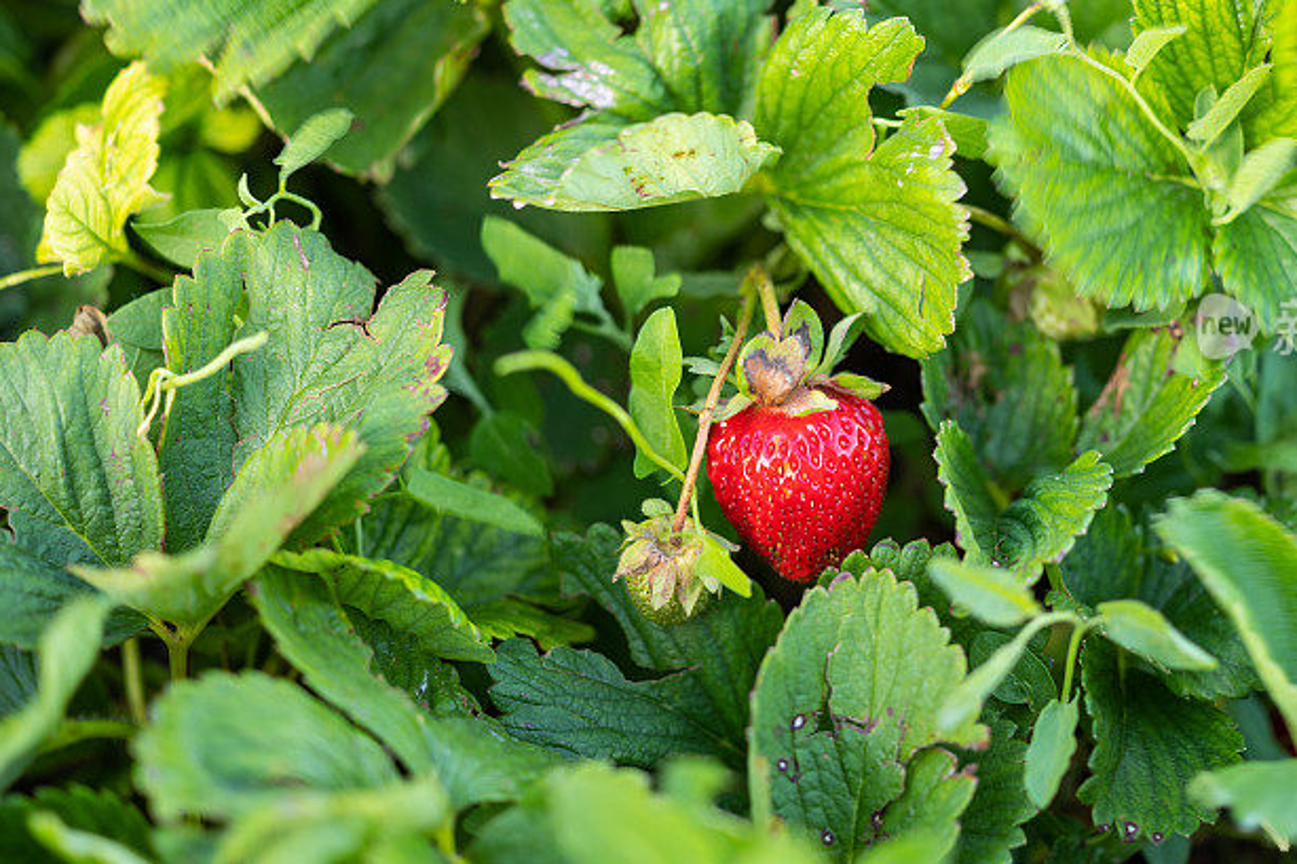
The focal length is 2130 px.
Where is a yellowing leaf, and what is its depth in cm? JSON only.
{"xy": [106, 176], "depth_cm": 34.9}
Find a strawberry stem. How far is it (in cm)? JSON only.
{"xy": [721, 381], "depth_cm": 33.9}
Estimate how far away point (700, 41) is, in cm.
35.6
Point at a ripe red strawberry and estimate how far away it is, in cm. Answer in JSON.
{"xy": [801, 478], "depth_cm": 32.9}
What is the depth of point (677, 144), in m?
0.332
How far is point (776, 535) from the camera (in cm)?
33.5
